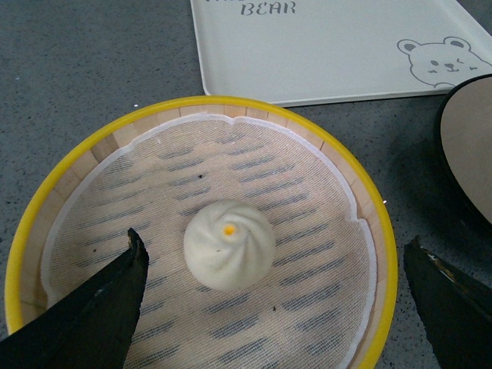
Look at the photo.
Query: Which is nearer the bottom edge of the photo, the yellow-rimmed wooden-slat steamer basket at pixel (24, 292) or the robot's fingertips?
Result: The yellow-rimmed wooden-slat steamer basket at pixel (24, 292)
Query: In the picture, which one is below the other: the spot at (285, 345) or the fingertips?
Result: The spot at (285, 345)
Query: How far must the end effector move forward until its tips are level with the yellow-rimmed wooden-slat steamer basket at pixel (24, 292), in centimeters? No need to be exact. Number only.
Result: 3
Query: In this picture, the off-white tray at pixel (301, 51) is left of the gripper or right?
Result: right
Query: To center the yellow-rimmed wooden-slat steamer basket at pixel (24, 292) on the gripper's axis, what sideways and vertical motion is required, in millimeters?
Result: left 120, down 52
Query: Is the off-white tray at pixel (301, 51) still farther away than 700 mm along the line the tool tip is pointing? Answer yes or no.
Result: No
